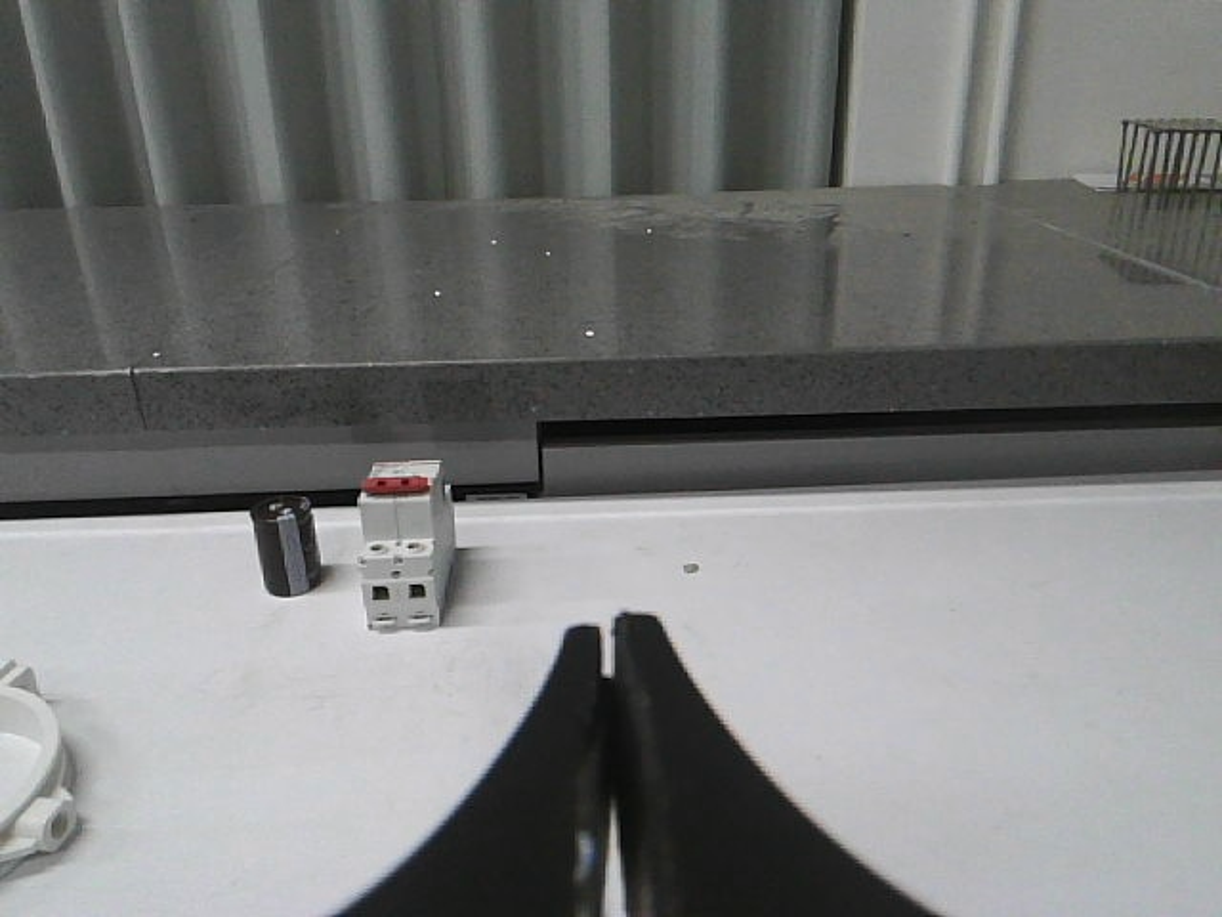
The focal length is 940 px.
(1) xyz of the white breaker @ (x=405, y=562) relative to the camera, in mm, axes x right, y down, z forward.
Solution: (-94, 59, 444)
(2) position of the dark cylinder wrt camera, x right, y down, z forward, units mm?
Solution: (-164, 43, 478)
